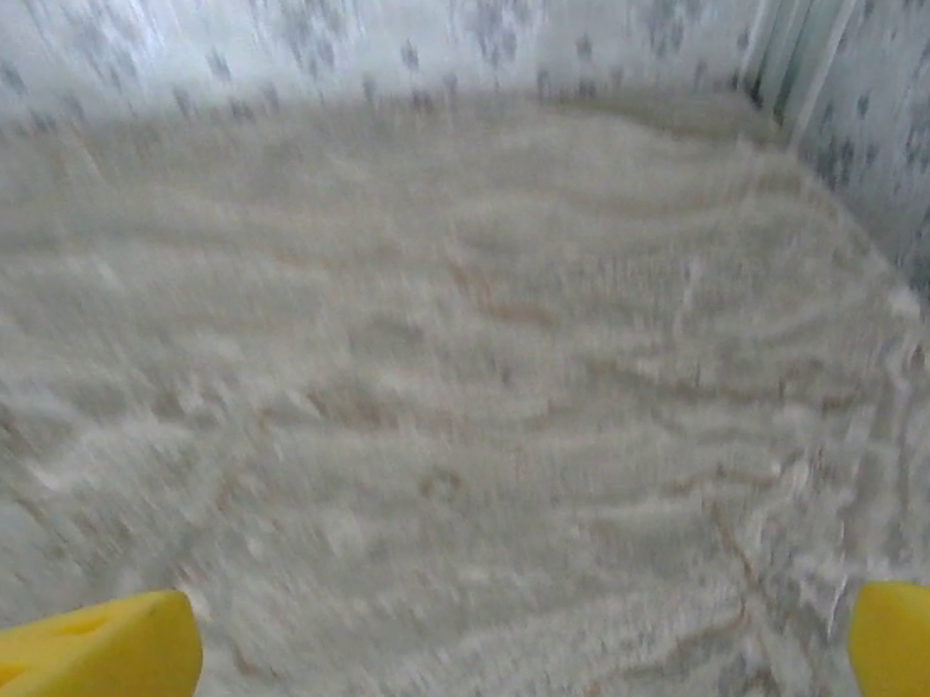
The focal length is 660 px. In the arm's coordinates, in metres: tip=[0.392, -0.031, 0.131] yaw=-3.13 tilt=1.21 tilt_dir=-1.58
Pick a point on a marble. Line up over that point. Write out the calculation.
Marble: at (521, 423)
Going straight down, the gripper lands: below the picture
Error right in the picture: about 0.002 m
Error up in the picture: about 0.115 m
Picture right, in the arm's axes = (cos(yaw), sin(yaw)) = (cos(-3.13), sin(-3.13)) = (-1.000, -0.012)
Picture up, in the arm's axes = (-sin(yaw), cos(yaw)) = (0.012, -1.000)
Move = error right * picture right + error up * picture up = 0.002 * (-1.000, -0.012) + 0.115 * (0.012, -1.000) = (-0.001, -0.115) m
Target = tip + move = (0.392, -0.031) + (-0.001, -0.115) = (0.391, -0.146) m
Length of the move = sqrt((-0.001)^2 + (-0.115)^2) = 0.115 m
Lined up already (within 0.02 m)? 0.115 >= 0.02, so no
